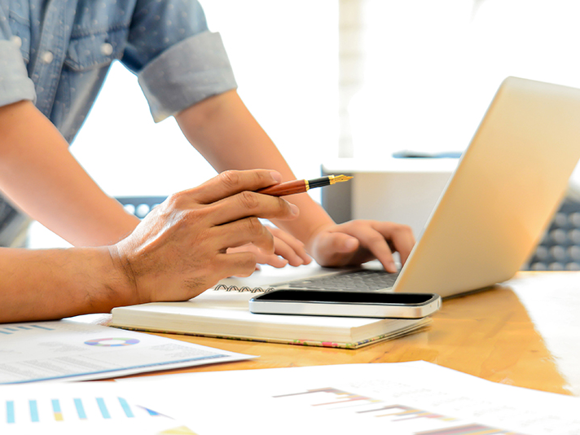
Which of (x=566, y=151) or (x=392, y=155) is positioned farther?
(x=392, y=155)

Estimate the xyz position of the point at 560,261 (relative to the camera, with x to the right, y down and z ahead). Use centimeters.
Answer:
(81, 13, 169)

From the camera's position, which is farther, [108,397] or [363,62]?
[363,62]

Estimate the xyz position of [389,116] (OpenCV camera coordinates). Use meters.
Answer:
(0.38, -0.39, 2.13)

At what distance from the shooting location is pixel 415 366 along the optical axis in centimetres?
37

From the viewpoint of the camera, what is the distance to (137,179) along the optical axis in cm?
231

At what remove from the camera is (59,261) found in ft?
1.81

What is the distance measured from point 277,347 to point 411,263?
185 mm

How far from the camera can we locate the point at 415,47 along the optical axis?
2128 millimetres

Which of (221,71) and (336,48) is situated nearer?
(221,71)

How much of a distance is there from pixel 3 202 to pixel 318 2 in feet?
5.45

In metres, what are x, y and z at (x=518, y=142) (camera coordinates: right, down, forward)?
(0.24, -0.08, 0.59)

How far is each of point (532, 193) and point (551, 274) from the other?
290mm

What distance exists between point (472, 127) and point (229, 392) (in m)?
1.91

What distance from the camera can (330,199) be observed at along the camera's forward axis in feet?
6.46

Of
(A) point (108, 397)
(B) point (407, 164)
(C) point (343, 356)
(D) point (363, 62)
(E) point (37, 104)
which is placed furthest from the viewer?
(D) point (363, 62)

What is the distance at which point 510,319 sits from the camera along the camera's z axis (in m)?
0.56

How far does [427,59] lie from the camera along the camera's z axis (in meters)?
2.11

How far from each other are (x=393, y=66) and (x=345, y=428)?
6.69 feet

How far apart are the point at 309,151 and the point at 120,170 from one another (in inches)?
31.2

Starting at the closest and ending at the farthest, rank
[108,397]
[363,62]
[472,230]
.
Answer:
[108,397], [472,230], [363,62]

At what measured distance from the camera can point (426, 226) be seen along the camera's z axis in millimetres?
540

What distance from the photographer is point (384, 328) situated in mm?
467
